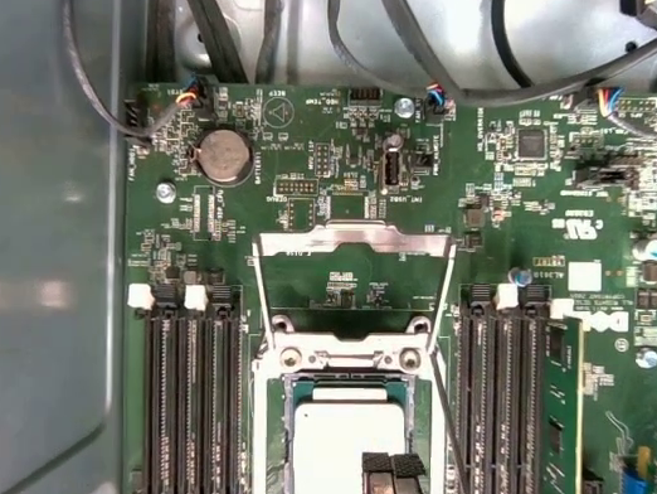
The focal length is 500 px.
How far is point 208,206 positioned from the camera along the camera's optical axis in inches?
7.93

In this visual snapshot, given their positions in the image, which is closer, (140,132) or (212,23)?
(140,132)

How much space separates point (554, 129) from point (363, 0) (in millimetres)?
98

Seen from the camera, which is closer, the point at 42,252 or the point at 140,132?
the point at 42,252

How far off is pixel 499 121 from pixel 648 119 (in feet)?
0.20

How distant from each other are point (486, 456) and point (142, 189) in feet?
0.57

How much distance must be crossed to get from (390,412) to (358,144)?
0.347 ft

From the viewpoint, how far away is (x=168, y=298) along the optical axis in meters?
0.18

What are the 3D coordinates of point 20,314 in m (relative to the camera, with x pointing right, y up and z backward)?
(-0.087, -0.019, -0.143)

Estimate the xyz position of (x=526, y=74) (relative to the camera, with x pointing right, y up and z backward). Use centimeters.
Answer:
(8.1, 7.0, -20.0)

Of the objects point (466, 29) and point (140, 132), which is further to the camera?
point (466, 29)

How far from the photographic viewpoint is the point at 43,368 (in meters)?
0.15

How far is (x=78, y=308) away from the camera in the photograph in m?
0.17

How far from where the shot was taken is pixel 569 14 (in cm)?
21.3

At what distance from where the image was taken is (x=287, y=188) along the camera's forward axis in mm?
200

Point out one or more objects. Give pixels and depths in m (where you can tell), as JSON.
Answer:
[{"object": "cpu cover", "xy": [354, 241]}, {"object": "silvery cpu", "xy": [335, 445], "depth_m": 0.188}]

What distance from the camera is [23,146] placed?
145 millimetres

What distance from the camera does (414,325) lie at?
0.20 metres
